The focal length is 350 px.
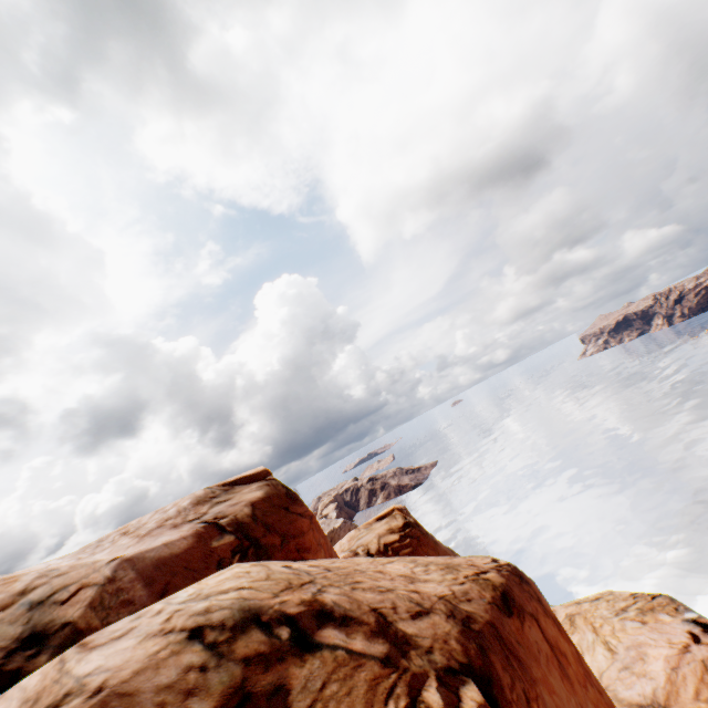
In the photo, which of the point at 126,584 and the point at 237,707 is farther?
the point at 126,584

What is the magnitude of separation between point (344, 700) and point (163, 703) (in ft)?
7.42

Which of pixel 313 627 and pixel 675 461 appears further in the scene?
pixel 675 461

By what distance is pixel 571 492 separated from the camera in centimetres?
6200

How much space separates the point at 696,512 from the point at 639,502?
25.3 feet

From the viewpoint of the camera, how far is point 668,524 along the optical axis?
138ft

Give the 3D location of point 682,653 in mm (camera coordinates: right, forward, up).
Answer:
(11112, 11992, -10137)

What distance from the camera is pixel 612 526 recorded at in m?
47.5

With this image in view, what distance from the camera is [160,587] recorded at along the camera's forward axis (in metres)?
9.06

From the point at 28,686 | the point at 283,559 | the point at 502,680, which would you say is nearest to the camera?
the point at 28,686

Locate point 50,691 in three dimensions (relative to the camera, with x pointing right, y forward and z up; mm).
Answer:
(-3924, 4574, -4367)

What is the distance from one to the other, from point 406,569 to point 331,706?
5.83m

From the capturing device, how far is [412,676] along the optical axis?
5.33m

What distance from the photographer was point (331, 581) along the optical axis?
8.16 m

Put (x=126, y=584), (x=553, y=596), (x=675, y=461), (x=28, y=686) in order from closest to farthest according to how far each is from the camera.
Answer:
(x=28, y=686)
(x=126, y=584)
(x=553, y=596)
(x=675, y=461)

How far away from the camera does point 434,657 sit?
579cm

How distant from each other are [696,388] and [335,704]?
10274 centimetres

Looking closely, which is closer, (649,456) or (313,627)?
(313,627)

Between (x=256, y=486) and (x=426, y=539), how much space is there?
1891 centimetres

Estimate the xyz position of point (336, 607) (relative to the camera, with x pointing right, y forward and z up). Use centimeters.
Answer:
(-32, 652, -467)

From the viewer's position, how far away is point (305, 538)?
1388cm

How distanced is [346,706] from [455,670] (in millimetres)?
1994

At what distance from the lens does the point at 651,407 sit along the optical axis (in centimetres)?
7950
